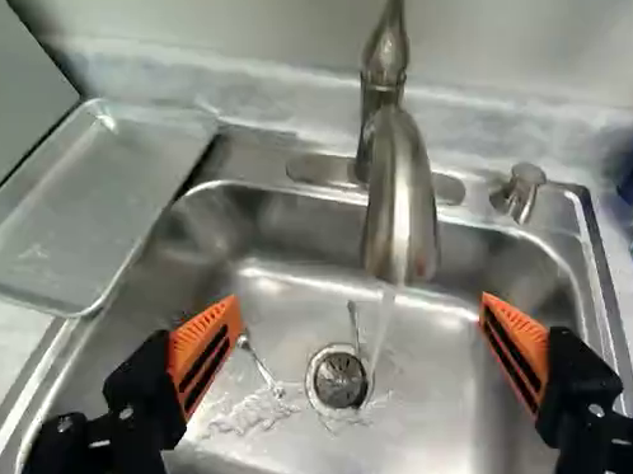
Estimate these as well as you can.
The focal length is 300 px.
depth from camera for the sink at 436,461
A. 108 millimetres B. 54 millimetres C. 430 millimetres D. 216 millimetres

C

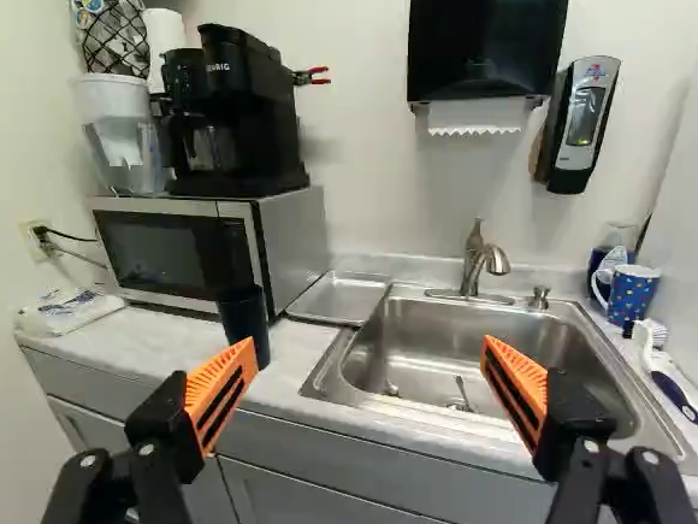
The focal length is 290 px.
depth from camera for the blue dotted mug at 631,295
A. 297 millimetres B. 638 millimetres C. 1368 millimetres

B

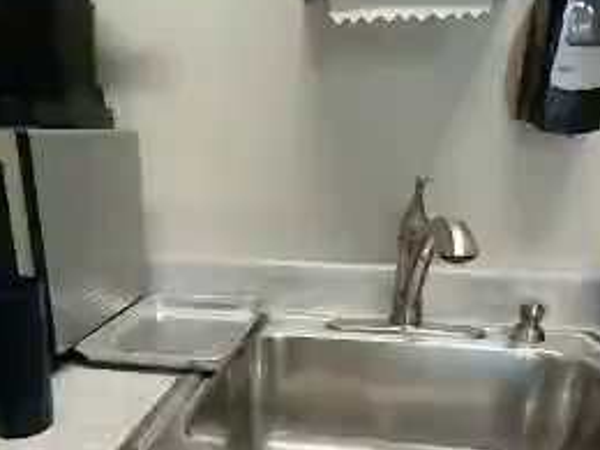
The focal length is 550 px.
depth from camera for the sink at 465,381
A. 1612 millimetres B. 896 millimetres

B

